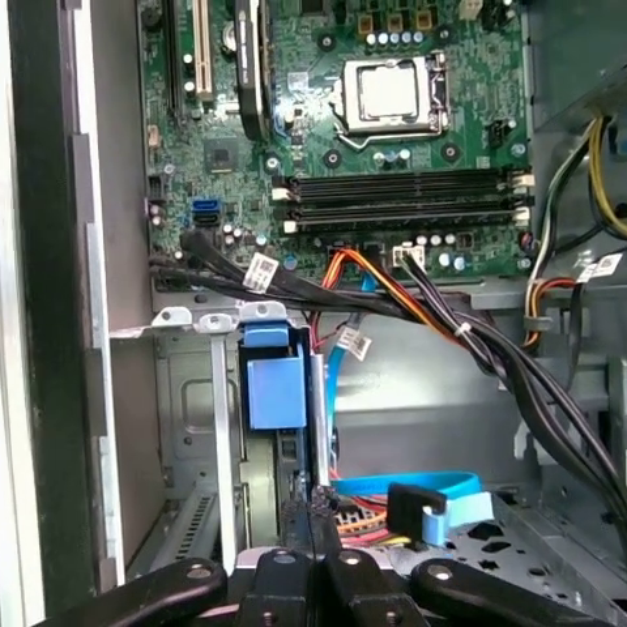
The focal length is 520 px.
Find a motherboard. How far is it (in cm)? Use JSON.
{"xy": [315, 127], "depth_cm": 32.9}
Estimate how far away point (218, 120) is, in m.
0.330
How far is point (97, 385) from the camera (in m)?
0.183
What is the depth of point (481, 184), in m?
0.320
